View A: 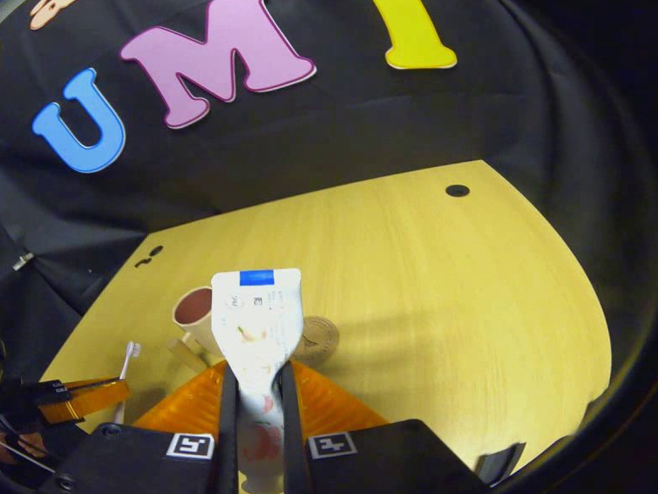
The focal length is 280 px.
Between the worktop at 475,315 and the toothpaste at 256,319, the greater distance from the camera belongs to the worktop.
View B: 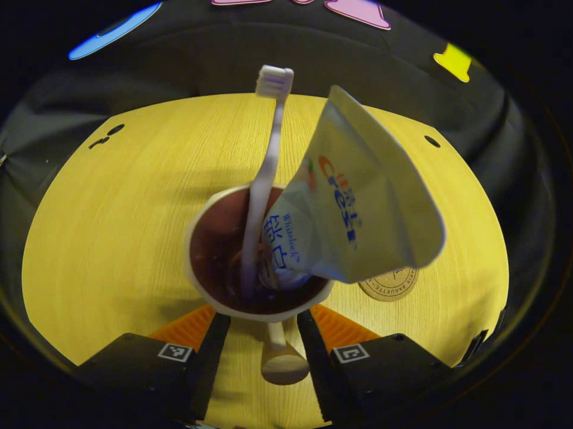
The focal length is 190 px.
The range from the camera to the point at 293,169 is 25.2 cm.
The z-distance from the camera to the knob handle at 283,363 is 6.7 cm.
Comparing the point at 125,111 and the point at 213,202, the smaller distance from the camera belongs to the point at 213,202.
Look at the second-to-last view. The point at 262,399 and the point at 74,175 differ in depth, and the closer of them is the point at 262,399.
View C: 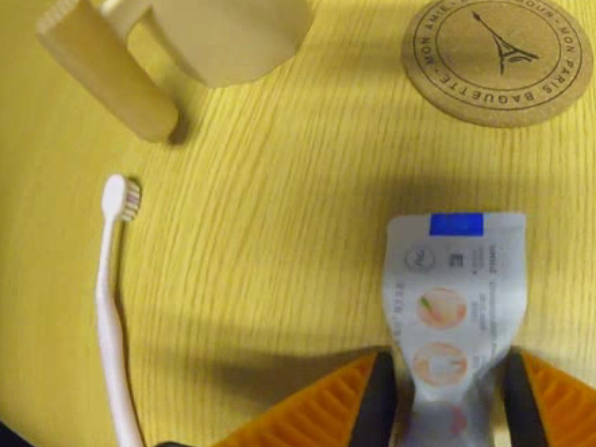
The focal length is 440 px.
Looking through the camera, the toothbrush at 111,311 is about 20.0 cm away.
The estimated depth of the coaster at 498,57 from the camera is 17.4 cm.
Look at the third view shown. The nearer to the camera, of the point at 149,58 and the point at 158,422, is the point at 158,422.
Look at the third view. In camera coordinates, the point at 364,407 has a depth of 11.9 cm.
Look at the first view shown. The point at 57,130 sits 38.6 cm from the camera.
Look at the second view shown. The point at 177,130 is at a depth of 28.3 cm.
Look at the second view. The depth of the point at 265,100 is 36.1 cm.
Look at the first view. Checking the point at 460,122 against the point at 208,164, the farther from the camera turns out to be the point at 208,164.
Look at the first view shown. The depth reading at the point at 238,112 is 50.8 cm.
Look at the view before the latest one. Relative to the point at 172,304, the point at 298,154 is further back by 12.7 cm.
